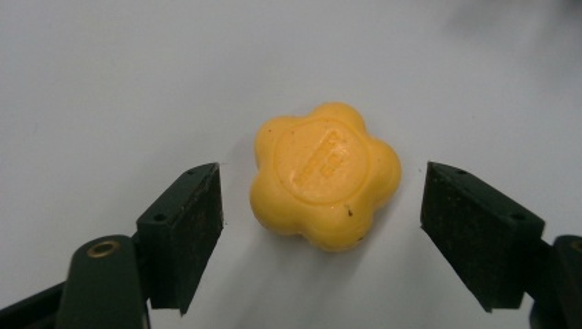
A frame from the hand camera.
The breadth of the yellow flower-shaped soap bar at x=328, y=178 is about 5.9 cm.
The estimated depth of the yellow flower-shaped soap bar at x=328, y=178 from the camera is 11.6 cm.
